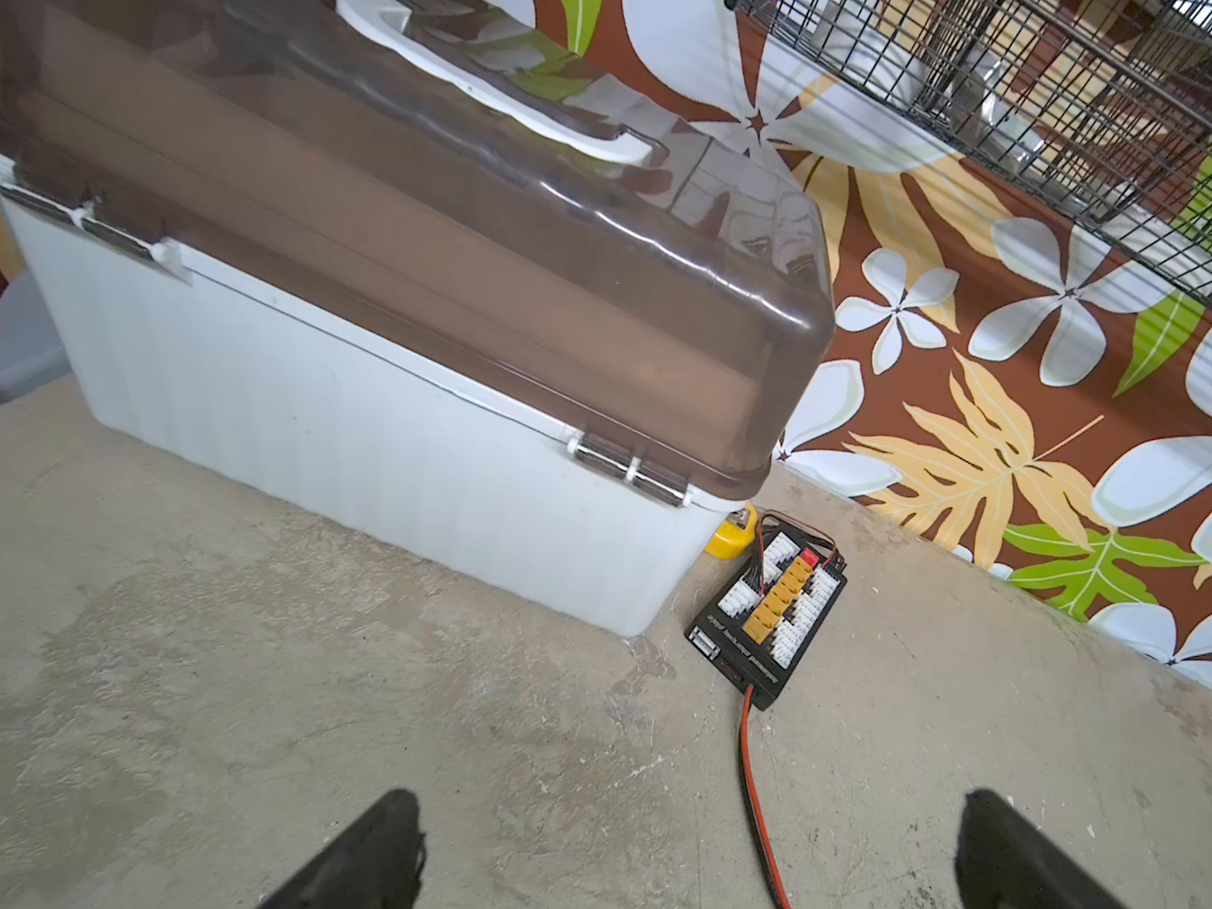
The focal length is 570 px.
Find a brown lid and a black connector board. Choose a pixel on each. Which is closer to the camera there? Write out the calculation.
Brown lid: pixel (623, 291), depth ≈ 20.9 cm
Black connector board: pixel (747, 659), depth ≈ 35.7 cm
Depths: 20.9 < 35.7
Answer: brown lid
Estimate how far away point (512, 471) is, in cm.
26.0
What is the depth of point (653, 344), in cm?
21.9
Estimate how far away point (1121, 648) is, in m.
0.59
